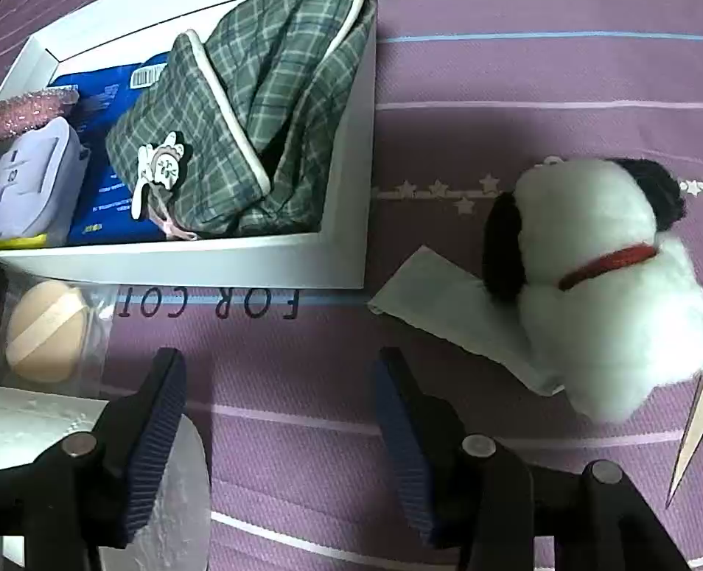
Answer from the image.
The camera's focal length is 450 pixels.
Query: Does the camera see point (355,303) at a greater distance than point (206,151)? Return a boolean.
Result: True
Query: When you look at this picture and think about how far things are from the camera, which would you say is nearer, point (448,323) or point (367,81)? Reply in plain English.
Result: Should be point (448,323).
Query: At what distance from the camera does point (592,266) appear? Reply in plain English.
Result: Depth: 11.0 cm.
